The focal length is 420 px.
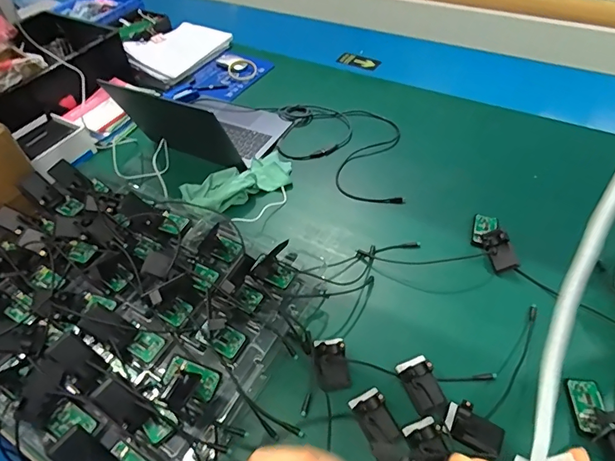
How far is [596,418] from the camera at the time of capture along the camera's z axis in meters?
0.60

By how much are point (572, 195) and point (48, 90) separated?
1272mm

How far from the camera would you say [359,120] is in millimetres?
1136

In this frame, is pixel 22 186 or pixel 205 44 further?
pixel 205 44

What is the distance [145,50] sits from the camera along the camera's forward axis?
1383 mm

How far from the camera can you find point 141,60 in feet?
4.30

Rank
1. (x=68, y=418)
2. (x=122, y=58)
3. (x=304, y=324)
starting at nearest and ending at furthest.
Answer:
(x=68, y=418) → (x=304, y=324) → (x=122, y=58)

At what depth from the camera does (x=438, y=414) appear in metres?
0.62

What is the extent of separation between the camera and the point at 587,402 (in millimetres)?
622

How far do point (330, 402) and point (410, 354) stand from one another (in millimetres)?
155

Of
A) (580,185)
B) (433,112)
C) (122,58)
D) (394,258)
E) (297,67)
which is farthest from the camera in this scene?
(297,67)

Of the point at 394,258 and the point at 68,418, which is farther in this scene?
the point at 394,258

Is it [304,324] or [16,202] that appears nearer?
[304,324]

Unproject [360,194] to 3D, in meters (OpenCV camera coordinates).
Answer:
(0.120, -0.082, 0.960)

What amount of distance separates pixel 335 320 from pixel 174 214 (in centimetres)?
38.8

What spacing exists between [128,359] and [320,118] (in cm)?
77.3

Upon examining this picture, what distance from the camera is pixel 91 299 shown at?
2.376ft

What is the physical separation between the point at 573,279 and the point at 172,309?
0.57 meters

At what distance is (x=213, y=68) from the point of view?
4.591ft

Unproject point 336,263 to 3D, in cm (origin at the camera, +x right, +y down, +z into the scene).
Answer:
(5.7, 6.4, 82.1)

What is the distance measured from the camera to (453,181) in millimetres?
977

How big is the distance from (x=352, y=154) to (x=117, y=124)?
63.2cm

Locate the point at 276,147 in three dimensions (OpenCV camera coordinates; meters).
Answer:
(-0.078, -0.210, 1.077)
